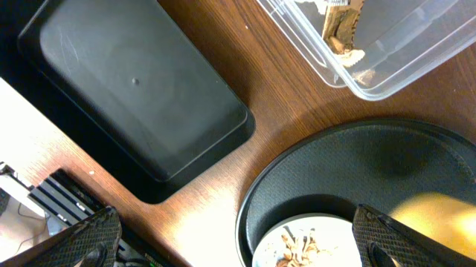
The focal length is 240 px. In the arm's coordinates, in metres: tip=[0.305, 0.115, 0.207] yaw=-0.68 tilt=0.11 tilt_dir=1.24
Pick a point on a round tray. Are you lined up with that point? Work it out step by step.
Round tray: at (370, 162)
Spot straight below the gripper: (244, 103)
Offset right in the image ≈ 0.170 m
Offset up in the image ≈ -0.080 m
Image right, in the arm's axes = (cos(yaw), sin(yaw)) = (cos(-0.68), sin(-0.68)) = (0.778, -0.629)
Image up, in the arm's axes = (-sin(yaw), cos(yaw)) = (0.629, 0.778)
Move = offset right × image right + offset up × image up = 0.170 × (0.778, -0.629) + (-0.080) × (0.629, 0.778) = (0.082, -0.169) m
New position = tip + move = (0.305, 0.115) + (0.082, -0.169) = (0.387, -0.054) m
Length of the move = √(0.082² + (-0.169)²) = 0.188 m
Lined up (within 0.02 m)? 0.188 ≥ 0.02, so no
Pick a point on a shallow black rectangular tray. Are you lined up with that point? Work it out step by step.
Shallow black rectangular tray: at (103, 63)
Spot straight below the gripper: (244, 103)
Offset right in the image ≈ -0.172 m
Offset up in the image ≈ 0.045 m
Image right, in the arm's axes = (cos(yaw), sin(yaw)) = (cos(-0.68), sin(-0.68)) = (0.778, -0.629)
Image up, in the arm's axes = (-sin(yaw), cos(yaw)) = (0.629, 0.778)
Move = offset right × image right + offset up × image up = -0.172 × (0.778, -0.629) + 0.045 × (0.629, 0.778) = (-0.106, 0.143) m
New position = tip + move = (0.305, 0.115) + (-0.106, 0.143) = (0.199, 0.258) m
Length of the move = √((-0.106)² + 0.143²) = 0.178 m
Lined up (within 0.02 m)? 0.178 ≥ 0.02, so no
